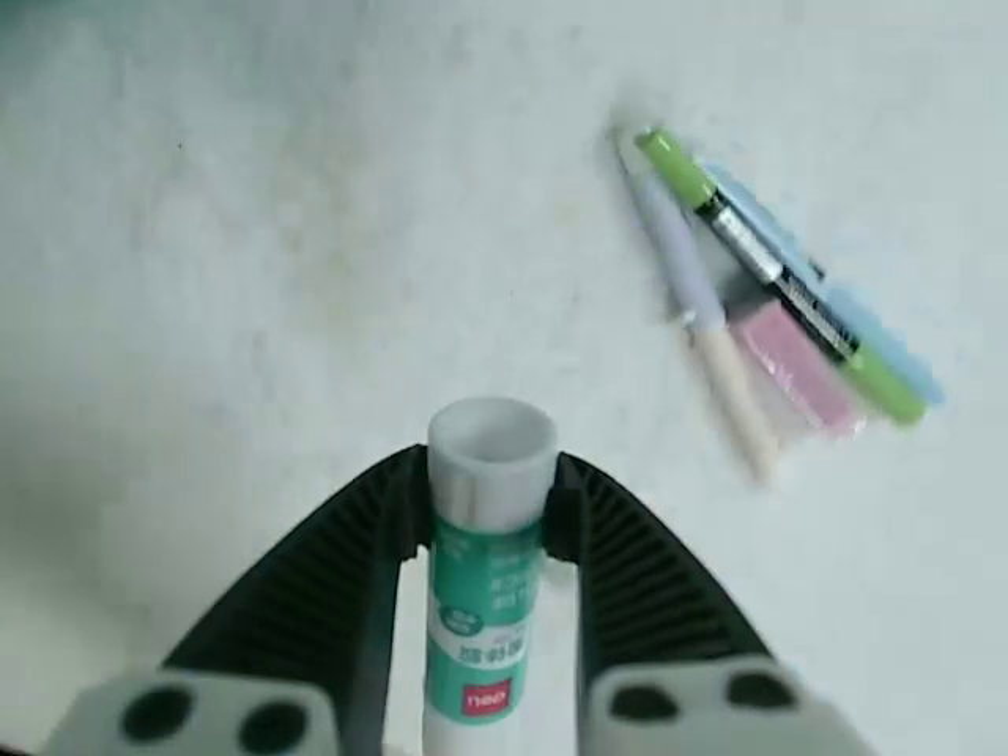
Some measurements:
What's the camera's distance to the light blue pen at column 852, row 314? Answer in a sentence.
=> From where the picture was taken, the light blue pen at column 852, row 314 is about 24.0 cm away.
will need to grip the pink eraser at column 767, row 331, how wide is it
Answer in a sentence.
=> The pink eraser at column 767, row 331 has a width of 1.8 cm.
